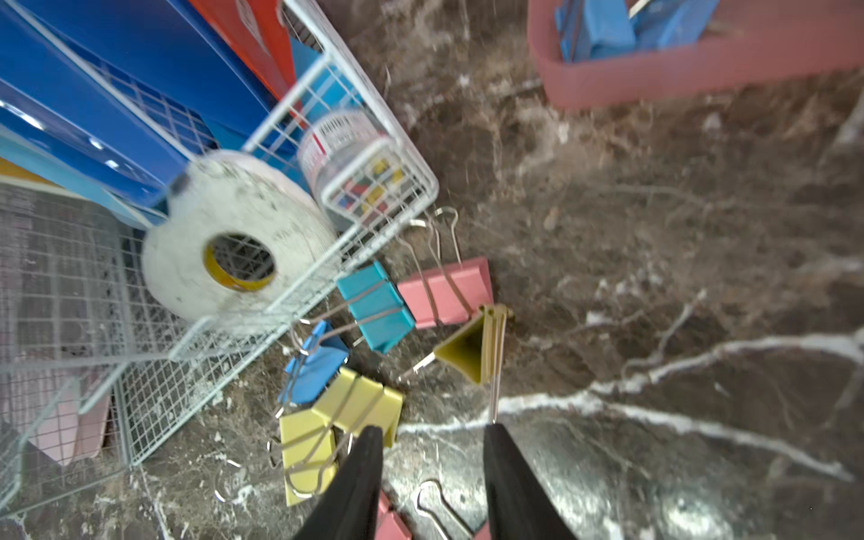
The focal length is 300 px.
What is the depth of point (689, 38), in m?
0.146
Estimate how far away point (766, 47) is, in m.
0.143
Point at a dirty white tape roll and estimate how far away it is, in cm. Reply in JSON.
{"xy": [235, 197], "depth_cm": 17.0}
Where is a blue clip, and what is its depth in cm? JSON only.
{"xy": [310, 370], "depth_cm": 20.6}
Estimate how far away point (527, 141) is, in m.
0.185
